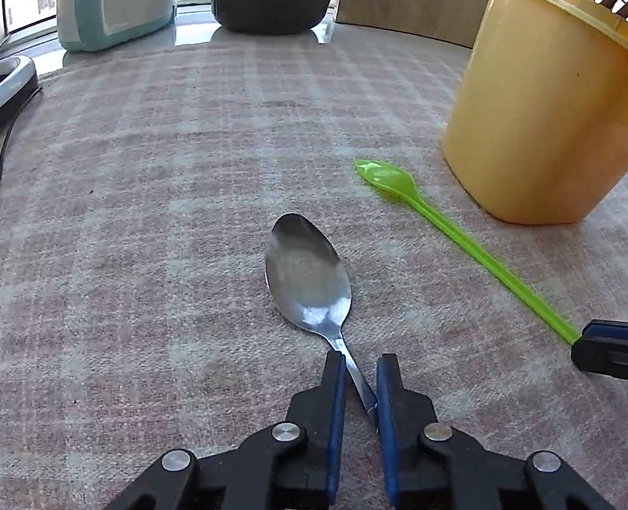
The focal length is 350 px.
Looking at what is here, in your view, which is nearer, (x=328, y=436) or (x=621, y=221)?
(x=328, y=436)

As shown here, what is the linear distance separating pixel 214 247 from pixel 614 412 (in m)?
0.217

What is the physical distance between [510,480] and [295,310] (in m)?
0.099

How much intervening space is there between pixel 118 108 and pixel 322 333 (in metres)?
0.229

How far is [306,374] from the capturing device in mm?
124

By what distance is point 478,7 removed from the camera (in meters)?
0.455

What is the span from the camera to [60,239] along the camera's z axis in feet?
0.481

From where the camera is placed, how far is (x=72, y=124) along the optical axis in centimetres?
21.0

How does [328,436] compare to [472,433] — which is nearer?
[328,436]

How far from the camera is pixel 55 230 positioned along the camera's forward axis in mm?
149

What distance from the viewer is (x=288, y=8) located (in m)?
0.341

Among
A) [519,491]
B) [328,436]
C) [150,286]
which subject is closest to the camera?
[519,491]

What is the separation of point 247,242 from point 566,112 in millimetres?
166

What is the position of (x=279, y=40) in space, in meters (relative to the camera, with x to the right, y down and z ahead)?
(-0.046, -0.245, 0.351)

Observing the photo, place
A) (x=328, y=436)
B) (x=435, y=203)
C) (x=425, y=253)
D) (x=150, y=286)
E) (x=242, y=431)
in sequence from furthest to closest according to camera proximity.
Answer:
1. (x=435, y=203)
2. (x=425, y=253)
3. (x=150, y=286)
4. (x=242, y=431)
5. (x=328, y=436)

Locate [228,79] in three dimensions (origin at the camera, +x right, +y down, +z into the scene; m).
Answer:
(-0.075, -0.147, 0.267)

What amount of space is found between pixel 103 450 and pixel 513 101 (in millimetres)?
238

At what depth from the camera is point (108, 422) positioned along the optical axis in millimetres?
101

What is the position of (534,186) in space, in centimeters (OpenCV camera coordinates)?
(12.3, -4.1, 16.9)

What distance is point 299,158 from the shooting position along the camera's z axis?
20.5cm

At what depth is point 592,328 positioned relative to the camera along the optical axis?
13.1 centimetres

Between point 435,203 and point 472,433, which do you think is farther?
point 435,203

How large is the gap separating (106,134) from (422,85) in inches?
11.38
